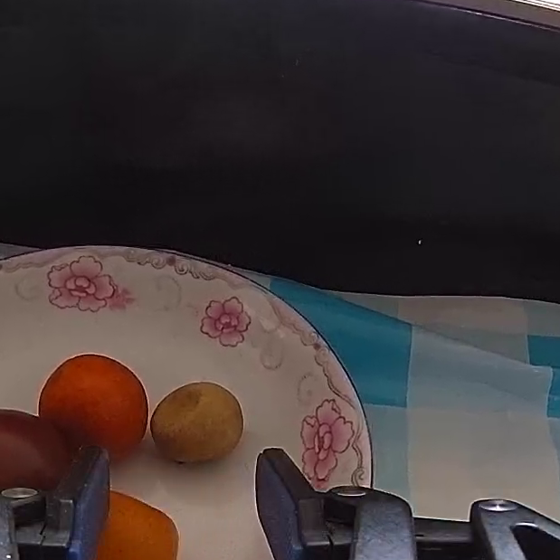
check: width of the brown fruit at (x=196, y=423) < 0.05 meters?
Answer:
yes
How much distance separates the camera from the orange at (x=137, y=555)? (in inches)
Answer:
6.3 inches
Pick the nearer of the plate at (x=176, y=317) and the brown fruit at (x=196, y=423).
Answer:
the brown fruit
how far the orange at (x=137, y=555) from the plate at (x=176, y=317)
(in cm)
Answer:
9.9 centimeters
